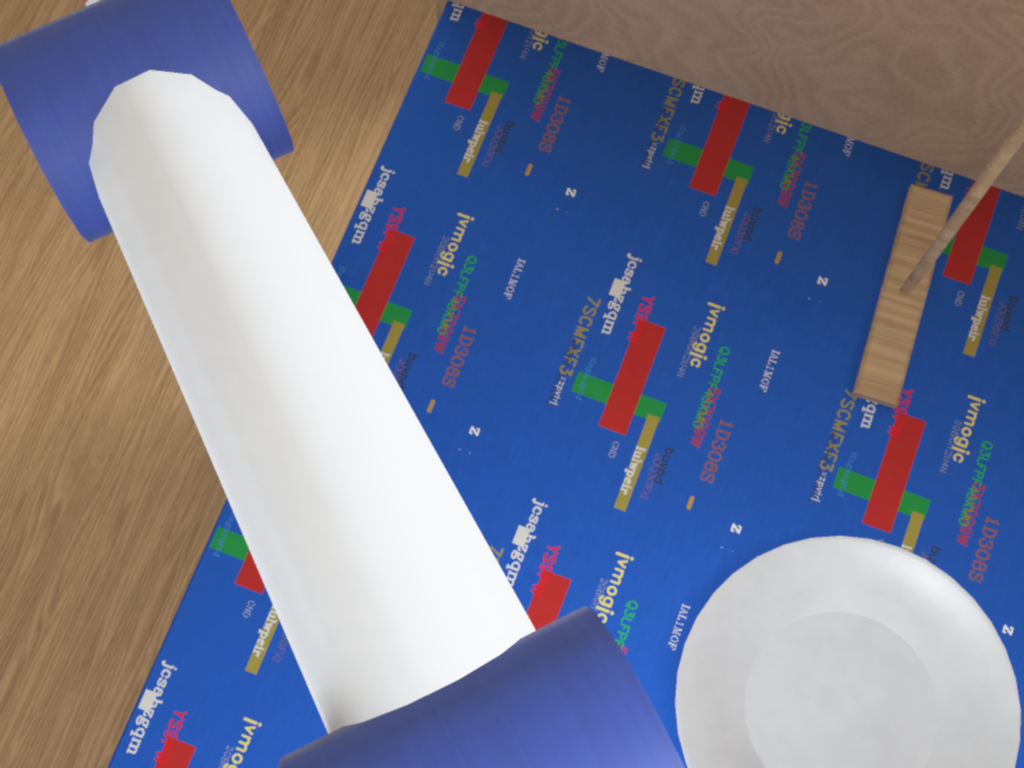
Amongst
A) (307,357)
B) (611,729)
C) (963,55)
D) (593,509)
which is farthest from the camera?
(593,509)

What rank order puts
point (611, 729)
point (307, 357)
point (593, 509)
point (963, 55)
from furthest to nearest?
point (593, 509)
point (963, 55)
point (307, 357)
point (611, 729)

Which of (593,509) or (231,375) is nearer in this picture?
(231,375)

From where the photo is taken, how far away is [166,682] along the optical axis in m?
0.99

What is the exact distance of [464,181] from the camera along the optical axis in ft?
3.56

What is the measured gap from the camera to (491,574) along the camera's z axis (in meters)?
0.49

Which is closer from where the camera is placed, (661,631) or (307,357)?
(307,357)

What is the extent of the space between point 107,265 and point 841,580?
1.32 metres

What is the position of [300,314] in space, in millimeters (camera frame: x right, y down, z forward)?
(-78, -26, 560)

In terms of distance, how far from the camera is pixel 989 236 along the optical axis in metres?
1.07

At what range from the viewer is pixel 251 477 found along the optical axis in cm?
52.4

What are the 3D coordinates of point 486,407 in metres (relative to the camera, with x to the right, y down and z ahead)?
(-0.017, 0.016, 1.039)

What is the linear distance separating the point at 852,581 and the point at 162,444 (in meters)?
1.19

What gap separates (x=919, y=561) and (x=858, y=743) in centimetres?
12.3

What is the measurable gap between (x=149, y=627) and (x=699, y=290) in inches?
42.99

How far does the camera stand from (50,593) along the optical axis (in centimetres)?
191.9

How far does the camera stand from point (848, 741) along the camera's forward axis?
3.192 ft

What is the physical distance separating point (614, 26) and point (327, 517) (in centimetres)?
65.8

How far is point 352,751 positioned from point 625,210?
690mm

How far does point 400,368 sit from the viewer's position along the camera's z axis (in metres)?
1.05

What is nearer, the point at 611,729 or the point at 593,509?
the point at 611,729

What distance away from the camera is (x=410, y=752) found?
430 mm

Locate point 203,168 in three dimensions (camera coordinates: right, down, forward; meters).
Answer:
(-0.124, -0.087, 0.614)
